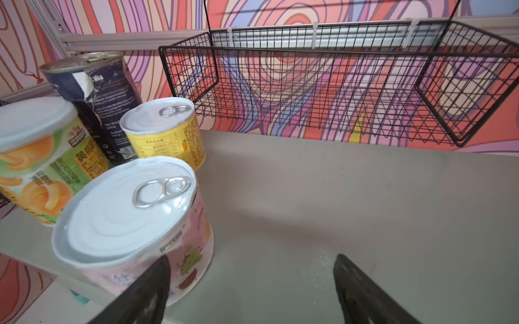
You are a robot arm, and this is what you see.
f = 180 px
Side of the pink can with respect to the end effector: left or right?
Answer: left
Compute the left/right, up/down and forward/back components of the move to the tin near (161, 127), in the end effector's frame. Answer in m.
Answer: left 0.081, up 0.036 and forward 0.108
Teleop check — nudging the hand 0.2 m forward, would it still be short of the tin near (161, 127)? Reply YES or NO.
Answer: NO
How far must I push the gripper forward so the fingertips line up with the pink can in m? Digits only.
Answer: 0.016
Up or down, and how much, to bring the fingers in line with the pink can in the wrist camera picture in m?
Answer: up 0.016
